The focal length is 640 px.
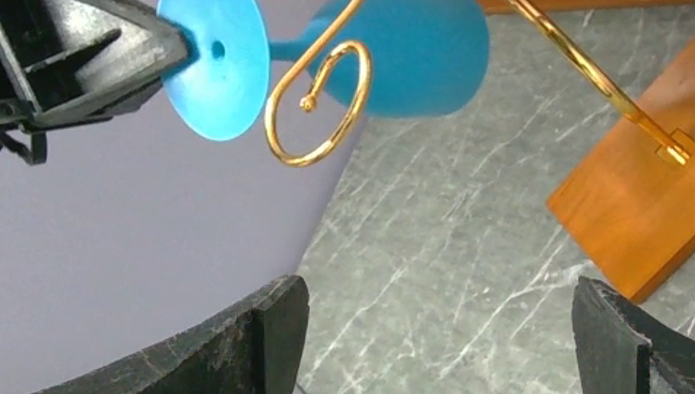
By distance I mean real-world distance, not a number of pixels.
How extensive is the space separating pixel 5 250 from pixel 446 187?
0.447 meters

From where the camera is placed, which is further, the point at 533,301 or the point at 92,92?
the point at 533,301

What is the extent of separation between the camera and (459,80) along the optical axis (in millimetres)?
361

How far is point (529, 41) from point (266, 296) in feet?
1.879

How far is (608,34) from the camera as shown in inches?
21.91

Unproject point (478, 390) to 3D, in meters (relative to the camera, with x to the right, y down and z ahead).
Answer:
(0.115, 0.170, 0.543)

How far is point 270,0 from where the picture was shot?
0.747 metres

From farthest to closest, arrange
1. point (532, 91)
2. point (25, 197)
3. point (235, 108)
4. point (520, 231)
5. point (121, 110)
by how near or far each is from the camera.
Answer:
point (25, 197) → point (532, 91) → point (520, 231) → point (121, 110) → point (235, 108)

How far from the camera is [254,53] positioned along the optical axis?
0.272m

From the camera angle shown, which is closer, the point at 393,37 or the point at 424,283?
the point at 393,37

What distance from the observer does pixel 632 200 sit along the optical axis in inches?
18.04

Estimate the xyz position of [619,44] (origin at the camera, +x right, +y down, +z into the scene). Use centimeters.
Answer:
(24.5, -13.9, 54.2)

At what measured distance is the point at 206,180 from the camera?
2.537 ft

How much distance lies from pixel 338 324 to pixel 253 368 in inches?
24.67

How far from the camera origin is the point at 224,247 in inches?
31.77

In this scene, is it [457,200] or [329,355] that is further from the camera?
[329,355]

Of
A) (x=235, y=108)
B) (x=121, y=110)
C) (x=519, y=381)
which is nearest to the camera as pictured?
(x=235, y=108)

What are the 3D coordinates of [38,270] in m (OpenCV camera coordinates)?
(-0.314, 0.077, 0.721)

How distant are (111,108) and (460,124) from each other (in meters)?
0.417

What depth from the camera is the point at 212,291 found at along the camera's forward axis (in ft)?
2.684

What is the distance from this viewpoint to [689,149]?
0.434 metres

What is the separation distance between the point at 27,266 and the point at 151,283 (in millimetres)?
124

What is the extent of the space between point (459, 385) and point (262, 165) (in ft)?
1.225
